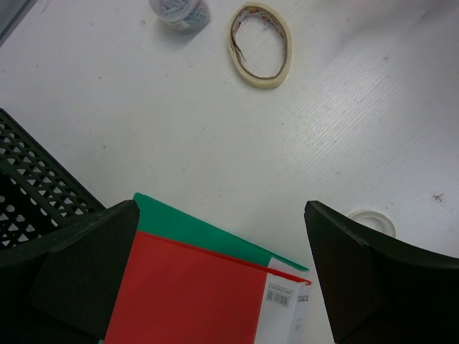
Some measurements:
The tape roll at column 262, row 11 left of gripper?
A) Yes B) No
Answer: B
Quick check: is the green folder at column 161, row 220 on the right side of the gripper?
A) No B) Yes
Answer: A
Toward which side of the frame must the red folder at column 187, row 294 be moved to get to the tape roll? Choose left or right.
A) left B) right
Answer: B
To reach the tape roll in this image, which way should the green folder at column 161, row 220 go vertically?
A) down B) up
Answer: B
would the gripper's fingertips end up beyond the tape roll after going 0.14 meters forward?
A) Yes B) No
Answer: B
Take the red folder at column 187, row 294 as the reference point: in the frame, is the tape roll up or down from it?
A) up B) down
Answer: A
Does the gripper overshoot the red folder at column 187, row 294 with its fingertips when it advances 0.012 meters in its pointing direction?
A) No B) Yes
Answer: A
